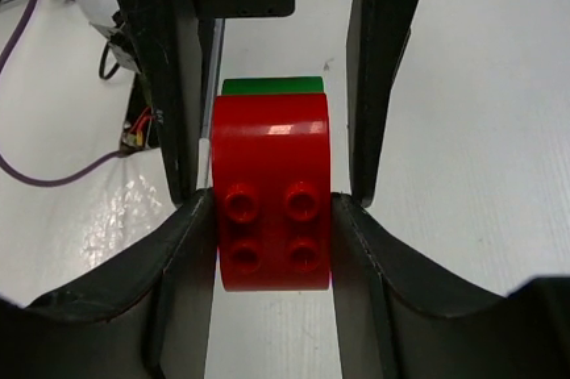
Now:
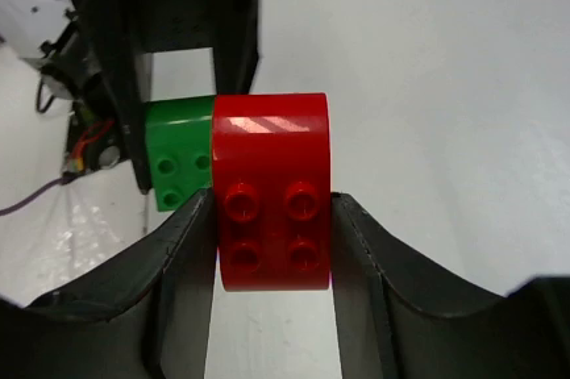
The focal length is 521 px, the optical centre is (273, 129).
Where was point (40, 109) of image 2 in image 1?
[103, 76]
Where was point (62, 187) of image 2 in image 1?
[119, 160]
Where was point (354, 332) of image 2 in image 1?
on the gripper
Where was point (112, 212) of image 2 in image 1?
[169, 195]
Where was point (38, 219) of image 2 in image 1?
[93, 191]
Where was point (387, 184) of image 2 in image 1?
[474, 211]
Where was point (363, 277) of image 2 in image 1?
on the gripper
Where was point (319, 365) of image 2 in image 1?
out of view
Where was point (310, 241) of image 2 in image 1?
on the gripper
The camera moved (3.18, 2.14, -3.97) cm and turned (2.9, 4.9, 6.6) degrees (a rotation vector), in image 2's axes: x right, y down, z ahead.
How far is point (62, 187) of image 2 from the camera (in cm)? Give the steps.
Same point in image 1: (119, 160)
Lens distortion: small
Corrected for the turn = (119, 160) rotated by (-2.9, -4.9, -6.6) degrees = (75, 209)
Shift in y = 209 - 187 = 22 px
Pixels from centre = 209 - 129 = 80 px
Depth = (focal length * move down - pixels from centre * move ahead) / shift = (521 * 2.14 - 80 * (-3.97)) / 22 = (1114.94 - (-317.6)) / 22 = 1432.54 / 22 = 65.1 cm
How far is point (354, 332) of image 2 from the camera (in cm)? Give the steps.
Same point in image 1: it moves with the camera, so can't triangulate
Estimated depth: about 9.4 cm
